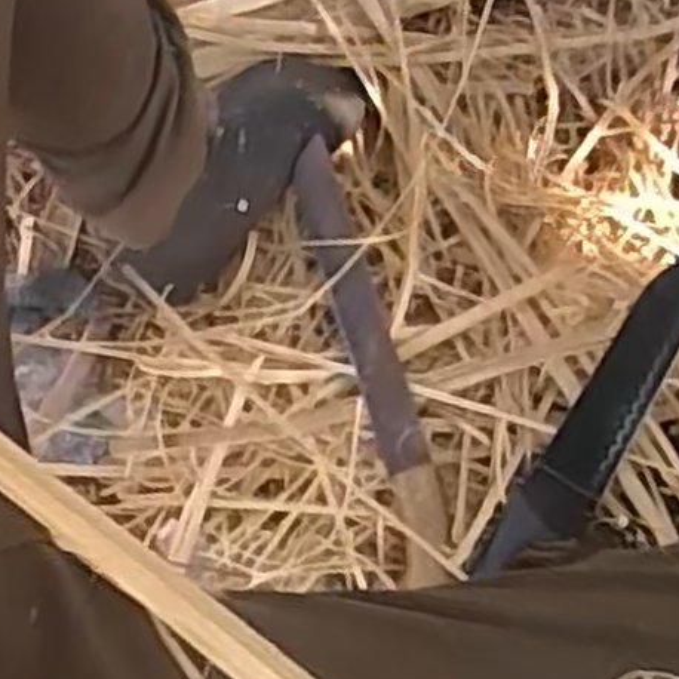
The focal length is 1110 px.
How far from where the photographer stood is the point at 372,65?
83.9 centimetres

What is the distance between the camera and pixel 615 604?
1.002 feet

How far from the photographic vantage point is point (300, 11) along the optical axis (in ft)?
2.82

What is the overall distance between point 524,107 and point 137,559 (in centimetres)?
62.9

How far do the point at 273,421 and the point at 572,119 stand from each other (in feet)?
1.04

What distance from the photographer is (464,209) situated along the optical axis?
76.9 cm

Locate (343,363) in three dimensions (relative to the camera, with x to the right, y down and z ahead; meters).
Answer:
(0.002, 0.014, 0.731)

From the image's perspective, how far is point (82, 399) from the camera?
73.6 centimetres

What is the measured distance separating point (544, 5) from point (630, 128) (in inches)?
7.05

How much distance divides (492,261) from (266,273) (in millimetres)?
159

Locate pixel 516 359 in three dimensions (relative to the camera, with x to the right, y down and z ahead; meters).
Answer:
(0.113, 0.010, 0.722)

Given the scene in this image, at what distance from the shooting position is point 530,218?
77.1cm

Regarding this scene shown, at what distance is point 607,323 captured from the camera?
71.7 centimetres

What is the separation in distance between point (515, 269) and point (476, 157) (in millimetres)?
92

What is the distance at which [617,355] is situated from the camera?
698mm

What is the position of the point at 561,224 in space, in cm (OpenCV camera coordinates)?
(15.3, -8.1, 76.7)

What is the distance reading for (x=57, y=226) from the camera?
782 mm
